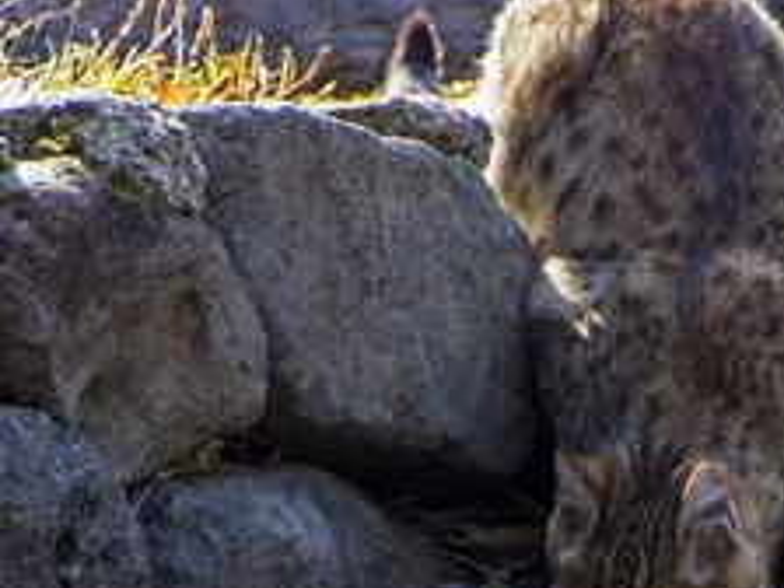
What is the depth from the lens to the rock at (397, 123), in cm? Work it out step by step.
Opposite edges: (328, 103), (489, 156)
True size across the view ≈ 34.5 cm
Apparent size = √((489 − 328)² + (156 − 103)²) = 169 px
Focal length ≈ 5590 px
Distance from the camera = focal length × true size / apparent size = 5590 × 34.5 / 169 = 1141.2 cm
